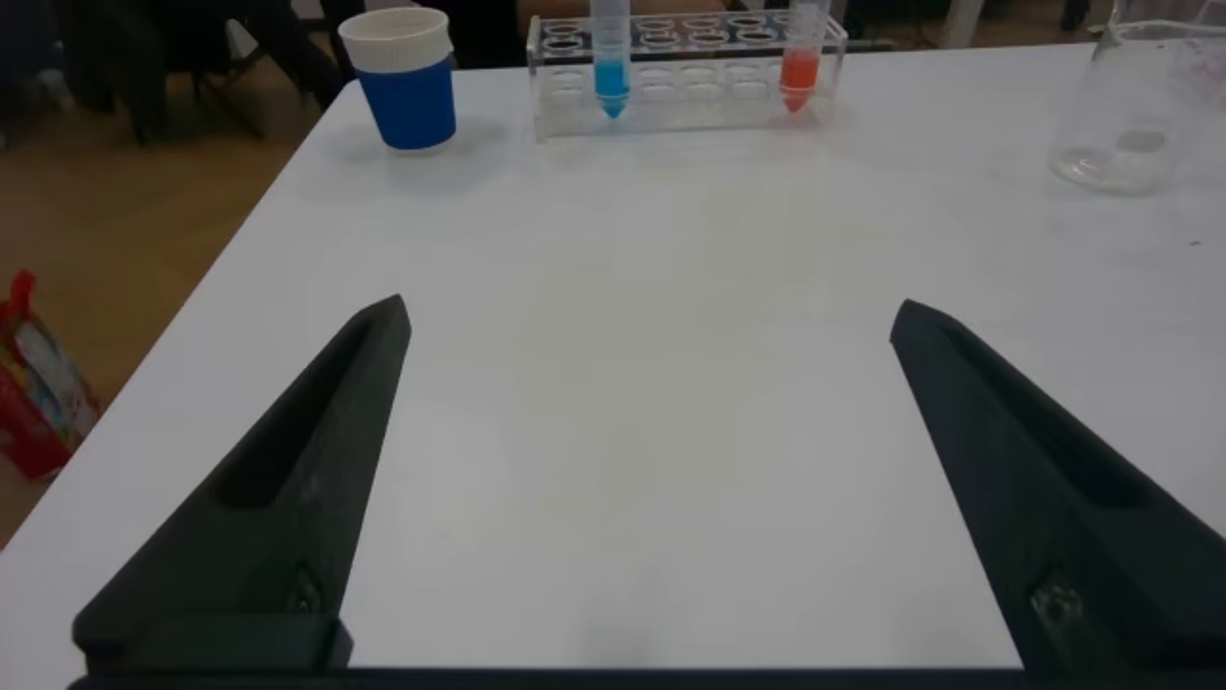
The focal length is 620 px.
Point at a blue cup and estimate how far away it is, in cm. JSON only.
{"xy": [397, 45], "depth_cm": 41.2}
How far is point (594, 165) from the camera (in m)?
0.46
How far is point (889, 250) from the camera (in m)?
0.37
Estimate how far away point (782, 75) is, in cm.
47.9
